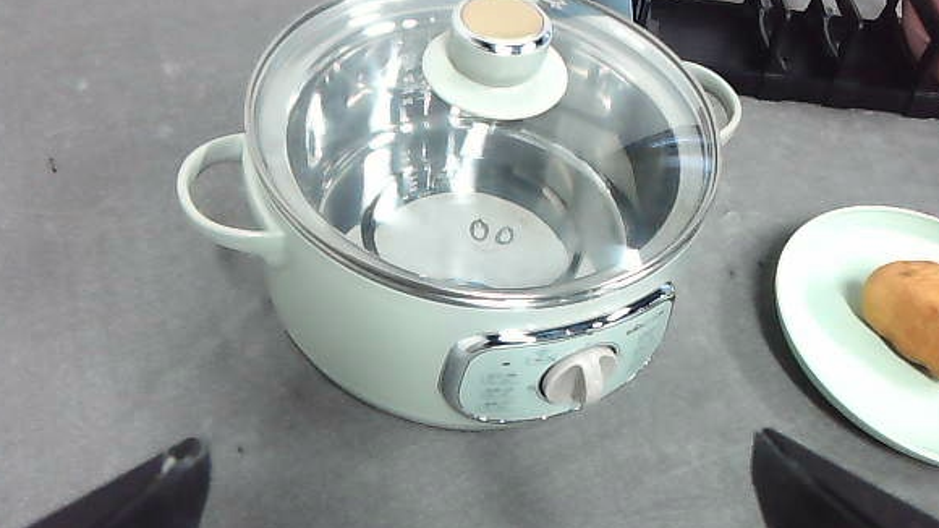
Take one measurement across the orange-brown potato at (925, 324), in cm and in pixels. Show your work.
Actual size ≈ 6.7 cm
Opposite edges: (925, 261), (925, 366)
Size in pixels = 366 − 261 = 105 px
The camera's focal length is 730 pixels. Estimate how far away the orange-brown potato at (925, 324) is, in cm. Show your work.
Depth = focal length × actual size ÷ size in pixels = 730 × 6.7 ÷ 105 = 46.6 cm
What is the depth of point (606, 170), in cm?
48.3
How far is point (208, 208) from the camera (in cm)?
50.8
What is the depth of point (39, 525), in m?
0.09
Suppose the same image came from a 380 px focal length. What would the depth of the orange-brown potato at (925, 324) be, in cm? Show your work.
Depth = focal length × actual size ÷ size in pixels = 380 × 6.7 ÷ 105 = 24.2 cm
